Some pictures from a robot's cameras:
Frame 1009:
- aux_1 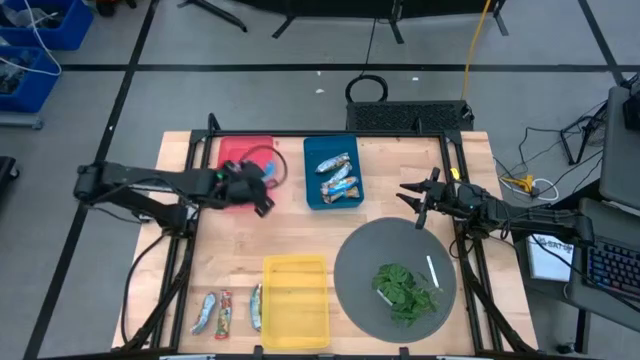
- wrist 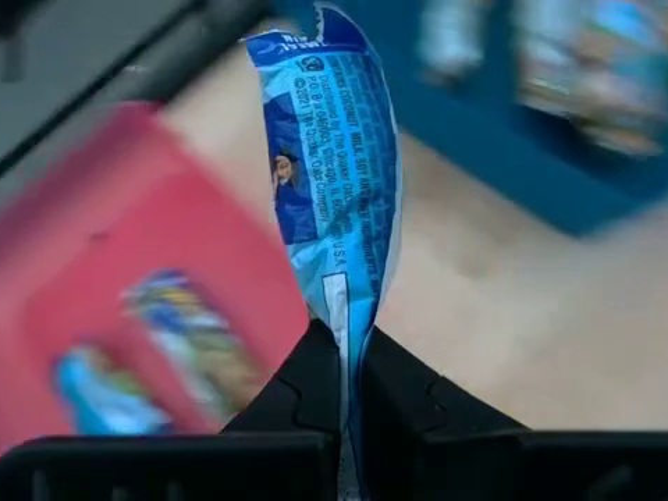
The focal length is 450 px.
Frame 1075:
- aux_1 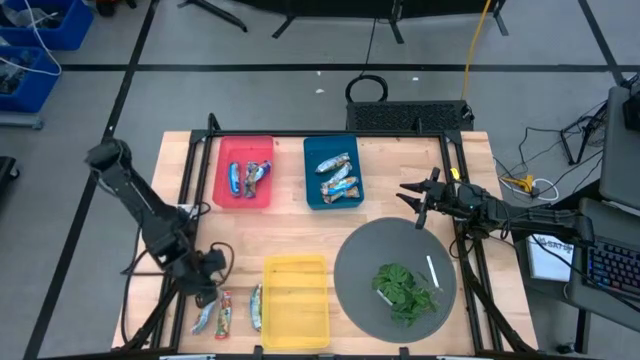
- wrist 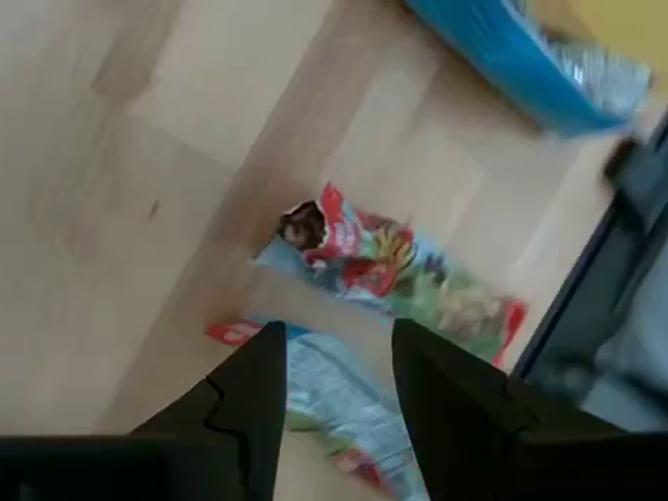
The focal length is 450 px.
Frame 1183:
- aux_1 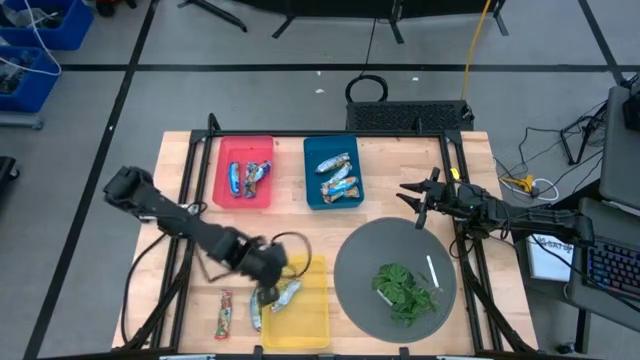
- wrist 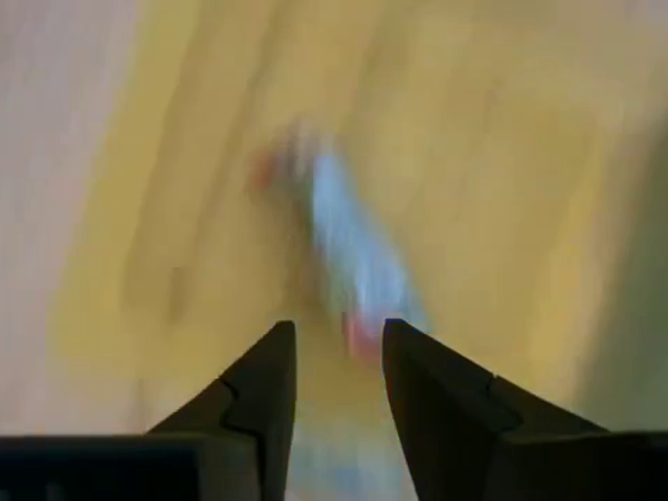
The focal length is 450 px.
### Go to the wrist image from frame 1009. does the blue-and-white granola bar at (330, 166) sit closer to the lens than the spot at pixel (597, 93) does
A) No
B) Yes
B) Yes

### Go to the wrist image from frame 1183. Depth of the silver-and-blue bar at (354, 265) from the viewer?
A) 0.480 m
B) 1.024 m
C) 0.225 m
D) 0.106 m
C) 0.225 m

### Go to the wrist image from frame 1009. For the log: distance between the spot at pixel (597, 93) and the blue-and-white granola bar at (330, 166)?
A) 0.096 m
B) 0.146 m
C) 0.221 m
C) 0.221 m

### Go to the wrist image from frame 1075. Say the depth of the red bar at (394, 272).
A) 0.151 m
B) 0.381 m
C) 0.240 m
A) 0.151 m

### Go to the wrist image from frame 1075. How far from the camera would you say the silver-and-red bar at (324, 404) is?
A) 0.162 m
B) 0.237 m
A) 0.162 m

